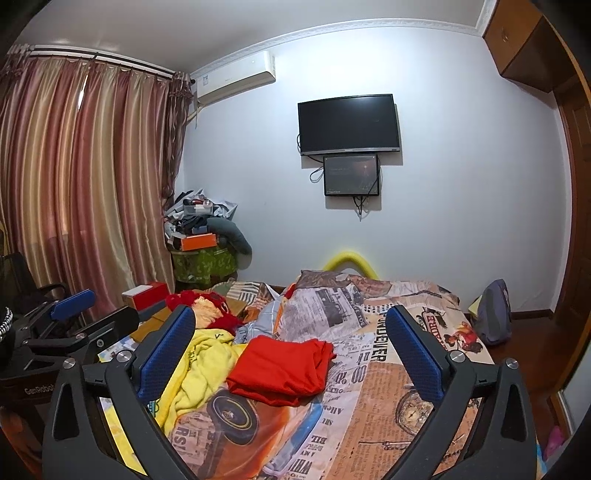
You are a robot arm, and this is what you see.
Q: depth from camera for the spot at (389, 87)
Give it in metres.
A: 1.271 m
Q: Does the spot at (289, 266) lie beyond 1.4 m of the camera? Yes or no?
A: yes
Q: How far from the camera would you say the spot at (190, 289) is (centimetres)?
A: 181.8 cm
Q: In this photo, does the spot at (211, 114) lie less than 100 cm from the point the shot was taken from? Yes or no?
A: no
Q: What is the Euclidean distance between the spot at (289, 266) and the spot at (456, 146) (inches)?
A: 64.9 in
